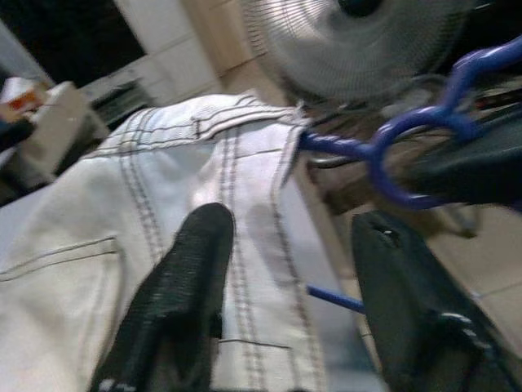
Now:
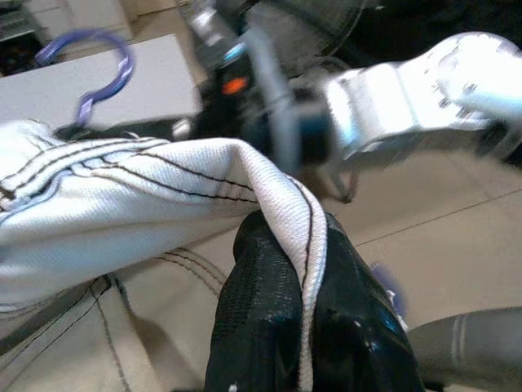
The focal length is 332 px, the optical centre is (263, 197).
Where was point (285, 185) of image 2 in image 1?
moved
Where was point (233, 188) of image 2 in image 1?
moved
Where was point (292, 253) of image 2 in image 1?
moved
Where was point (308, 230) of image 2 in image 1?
moved
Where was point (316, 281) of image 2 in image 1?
moved
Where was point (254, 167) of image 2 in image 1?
moved
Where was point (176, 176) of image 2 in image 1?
moved
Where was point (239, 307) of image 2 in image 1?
on the gripper
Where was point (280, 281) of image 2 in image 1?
on the gripper
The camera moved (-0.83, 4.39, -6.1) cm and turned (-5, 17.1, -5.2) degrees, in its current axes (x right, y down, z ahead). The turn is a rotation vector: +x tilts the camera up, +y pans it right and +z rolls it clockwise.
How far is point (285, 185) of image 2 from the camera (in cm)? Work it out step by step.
Match in image 1: it moved, so can't triangulate
Depth by eye: about 7.2 cm
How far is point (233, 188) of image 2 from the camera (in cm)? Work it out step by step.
Match in image 1: it moved, so can't triangulate
Depth by eye: about 8.1 cm
